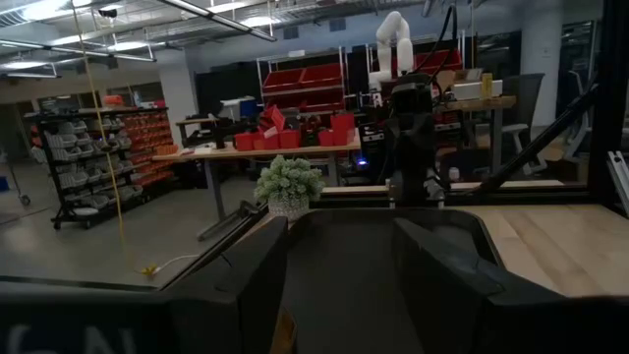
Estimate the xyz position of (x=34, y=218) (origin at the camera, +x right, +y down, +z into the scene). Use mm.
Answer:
(-3551, 487, 3958)

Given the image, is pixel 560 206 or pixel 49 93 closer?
pixel 560 206

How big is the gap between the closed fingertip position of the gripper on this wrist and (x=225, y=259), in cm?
4.8

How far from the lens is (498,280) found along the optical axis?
65 millimetres

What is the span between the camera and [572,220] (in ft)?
1.875

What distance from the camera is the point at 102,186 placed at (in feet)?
12.598

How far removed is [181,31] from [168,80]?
79.5cm

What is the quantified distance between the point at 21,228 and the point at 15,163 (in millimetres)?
1426

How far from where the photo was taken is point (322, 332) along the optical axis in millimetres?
360

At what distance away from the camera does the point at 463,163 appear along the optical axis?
239.4cm

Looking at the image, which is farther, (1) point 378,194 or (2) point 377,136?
(1) point 378,194

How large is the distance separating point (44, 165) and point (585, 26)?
6.642 metres

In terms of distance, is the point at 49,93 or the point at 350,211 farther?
the point at 49,93

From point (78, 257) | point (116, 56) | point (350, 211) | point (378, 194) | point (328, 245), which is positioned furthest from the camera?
point (116, 56)

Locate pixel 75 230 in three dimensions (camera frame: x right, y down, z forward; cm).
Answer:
(-263.8, 55.1, 343.2)

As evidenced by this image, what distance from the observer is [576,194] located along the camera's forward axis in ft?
2.159

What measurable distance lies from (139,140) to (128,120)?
0.290 m

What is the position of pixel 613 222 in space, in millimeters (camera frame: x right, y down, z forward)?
(520, 75, 551)

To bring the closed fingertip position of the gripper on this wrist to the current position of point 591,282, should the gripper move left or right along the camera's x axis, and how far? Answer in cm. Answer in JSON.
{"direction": "right", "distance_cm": 33.9}

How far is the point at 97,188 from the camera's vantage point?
3.790 meters

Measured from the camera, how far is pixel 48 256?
2.825 metres

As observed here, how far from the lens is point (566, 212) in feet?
1.991

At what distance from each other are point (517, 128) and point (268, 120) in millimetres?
1801

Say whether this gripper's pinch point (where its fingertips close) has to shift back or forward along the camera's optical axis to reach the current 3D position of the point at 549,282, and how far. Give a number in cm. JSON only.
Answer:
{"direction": "forward", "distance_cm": 29.8}

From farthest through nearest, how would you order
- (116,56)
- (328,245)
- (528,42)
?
1. (116,56)
2. (528,42)
3. (328,245)

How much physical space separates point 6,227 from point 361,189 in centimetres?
476.6

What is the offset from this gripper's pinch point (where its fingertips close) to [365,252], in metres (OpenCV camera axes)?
(0.070, 0.101, 0.420)
